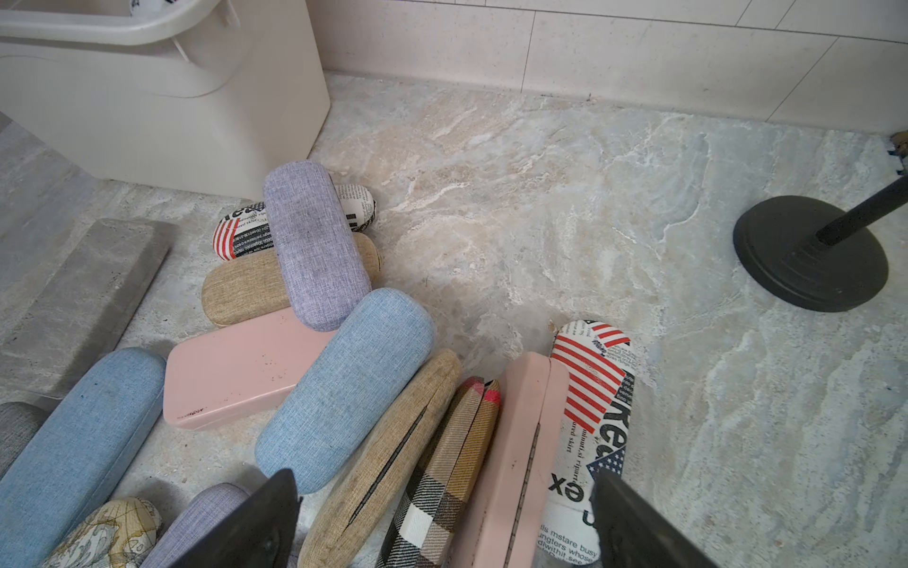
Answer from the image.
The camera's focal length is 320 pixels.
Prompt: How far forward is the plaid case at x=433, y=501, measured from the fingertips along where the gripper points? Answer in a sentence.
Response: The forward offset of the plaid case at x=433, y=501 from the gripper's fingertips along the gripper's pointing direction is 5.6 centimeters.

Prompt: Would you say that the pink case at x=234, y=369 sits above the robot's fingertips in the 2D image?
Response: Yep.

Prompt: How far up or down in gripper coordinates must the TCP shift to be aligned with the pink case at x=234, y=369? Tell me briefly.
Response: It's 7.4 centimeters down.

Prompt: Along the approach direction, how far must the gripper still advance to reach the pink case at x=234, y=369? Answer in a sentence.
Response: The along-axis distance from the fingertips to the pink case at x=234, y=369 works out to 14.6 centimeters.

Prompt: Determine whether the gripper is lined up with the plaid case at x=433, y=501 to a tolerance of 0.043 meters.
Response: nope

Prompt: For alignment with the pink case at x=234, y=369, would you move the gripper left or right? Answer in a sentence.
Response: Horizontally, the pink case at x=234, y=369 is offset from the gripper to the left.

